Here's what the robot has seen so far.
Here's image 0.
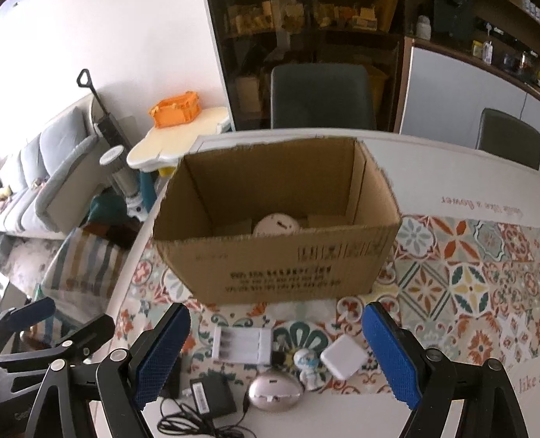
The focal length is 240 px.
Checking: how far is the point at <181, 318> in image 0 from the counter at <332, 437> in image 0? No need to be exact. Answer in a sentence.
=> The real-world distance between the point at <181, 318> in image 0 and the counter at <332, 437> in image 0 is approximately 246 mm.
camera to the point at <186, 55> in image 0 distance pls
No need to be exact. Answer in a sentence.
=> Relative to the camera, the point at <186, 55> in image 0 sits at a depth of 1221 mm.
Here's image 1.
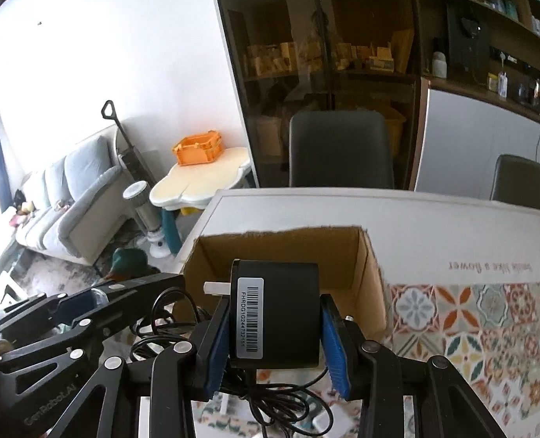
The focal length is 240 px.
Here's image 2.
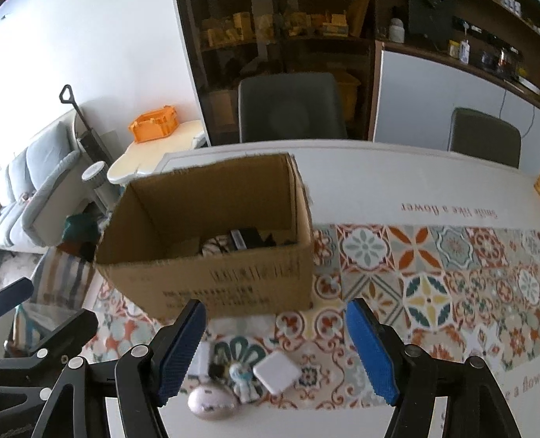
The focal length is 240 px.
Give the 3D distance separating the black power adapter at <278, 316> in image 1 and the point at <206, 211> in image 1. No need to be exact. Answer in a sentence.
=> Going straight from the black power adapter at <278, 316> in image 1 to the point at <206, 211> in image 1 covers 591 mm.
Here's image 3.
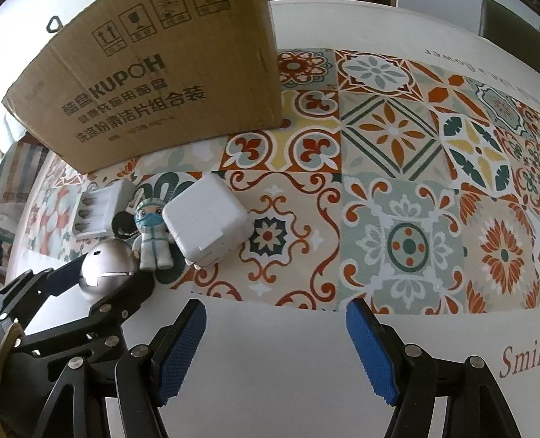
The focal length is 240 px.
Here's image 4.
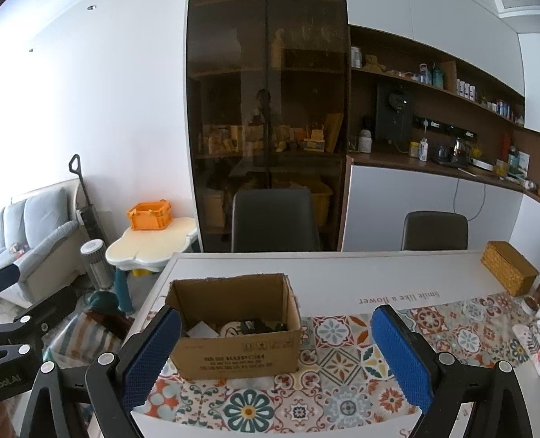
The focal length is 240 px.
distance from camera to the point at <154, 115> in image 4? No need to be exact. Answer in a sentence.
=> The camera is separated from the point at <154, 115> in image 4 by 1475 mm.
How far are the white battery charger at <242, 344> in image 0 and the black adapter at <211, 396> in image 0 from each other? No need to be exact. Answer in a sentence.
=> The white battery charger at <242, 344> in image 0 and the black adapter at <211, 396> in image 0 sit about 79 mm from each other.
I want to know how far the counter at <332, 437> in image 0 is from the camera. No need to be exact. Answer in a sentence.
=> The distance from the camera to the counter at <332, 437> in image 0 comes out to 184 mm.
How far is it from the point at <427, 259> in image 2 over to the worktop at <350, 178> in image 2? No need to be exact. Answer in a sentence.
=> A straight line from the point at <427, 259> in image 2 to the worktop at <350, 178> in image 2 would be 239 mm long.
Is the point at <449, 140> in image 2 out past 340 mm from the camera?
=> Yes.
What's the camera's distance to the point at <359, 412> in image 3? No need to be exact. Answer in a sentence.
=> Seen from the camera, the point at <359, 412> in image 3 lies at a depth of 100 mm.
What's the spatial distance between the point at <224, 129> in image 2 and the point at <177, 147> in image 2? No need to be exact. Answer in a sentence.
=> The point at <177, 147> in image 2 lies at a distance from the point at <224, 129> in image 2 of about 280 mm.
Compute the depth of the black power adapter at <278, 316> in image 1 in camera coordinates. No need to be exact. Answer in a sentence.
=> The image puts the black power adapter at <278, 316> in image 1 at a depth of 99 mm.
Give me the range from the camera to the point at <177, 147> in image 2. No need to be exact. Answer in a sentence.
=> The scene depth at the point at <177, 147> in image 2 is 1243 mm.
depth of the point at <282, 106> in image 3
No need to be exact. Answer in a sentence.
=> The point at <282, 106> in image 3 appears at a camera distance of 202 mm.
